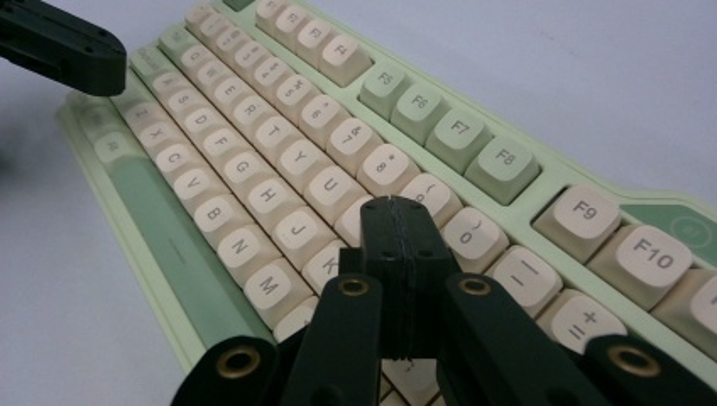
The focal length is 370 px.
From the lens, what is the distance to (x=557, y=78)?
179mm

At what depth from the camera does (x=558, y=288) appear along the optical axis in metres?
0.10

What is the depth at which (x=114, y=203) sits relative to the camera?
0.15 metres

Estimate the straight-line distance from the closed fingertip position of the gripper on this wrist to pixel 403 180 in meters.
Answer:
0.02

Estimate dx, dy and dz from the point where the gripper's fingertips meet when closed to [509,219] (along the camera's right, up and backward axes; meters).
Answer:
(0.039, 0.003, -0.004)

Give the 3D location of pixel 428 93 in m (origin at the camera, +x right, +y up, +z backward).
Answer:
(0.026, 0.040, -0.134)

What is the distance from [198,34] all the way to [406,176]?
0.15 meters

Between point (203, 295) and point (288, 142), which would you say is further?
point (288, 142)

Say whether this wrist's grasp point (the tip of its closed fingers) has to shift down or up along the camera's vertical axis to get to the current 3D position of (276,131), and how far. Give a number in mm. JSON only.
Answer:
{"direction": "up", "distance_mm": 38}

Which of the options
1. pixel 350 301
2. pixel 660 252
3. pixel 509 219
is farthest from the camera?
pixel 509 219

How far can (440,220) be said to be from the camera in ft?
0.38

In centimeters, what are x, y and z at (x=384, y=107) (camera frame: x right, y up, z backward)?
(1.1, 3.7, -14.2)

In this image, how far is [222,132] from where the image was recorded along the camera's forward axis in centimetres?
15.4

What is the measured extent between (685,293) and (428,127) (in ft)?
0.28

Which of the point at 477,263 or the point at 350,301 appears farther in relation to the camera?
the point at 477,263

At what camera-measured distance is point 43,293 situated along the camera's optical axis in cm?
16.3

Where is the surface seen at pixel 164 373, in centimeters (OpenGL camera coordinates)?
(-7.2, -6.3, -13.7)

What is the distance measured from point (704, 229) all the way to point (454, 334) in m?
0.09

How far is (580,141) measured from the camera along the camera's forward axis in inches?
6.27

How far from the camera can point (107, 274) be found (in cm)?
16.3

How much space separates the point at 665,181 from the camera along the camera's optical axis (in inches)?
5.66

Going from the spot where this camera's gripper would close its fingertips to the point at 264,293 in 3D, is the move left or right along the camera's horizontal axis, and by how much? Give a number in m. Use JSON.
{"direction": "left", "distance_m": 0.038}

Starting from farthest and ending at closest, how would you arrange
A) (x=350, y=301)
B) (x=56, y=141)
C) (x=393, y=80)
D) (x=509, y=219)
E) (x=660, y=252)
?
(x=56, y=141) → (x=393, y=80) → (x=509, y=219) → (x=660, y=252) → (x=350, y=301)

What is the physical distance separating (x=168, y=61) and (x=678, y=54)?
0.25 metres

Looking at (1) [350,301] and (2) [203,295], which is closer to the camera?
(1) [350,301]

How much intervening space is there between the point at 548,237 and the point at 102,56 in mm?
175

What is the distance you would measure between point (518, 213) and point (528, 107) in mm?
81
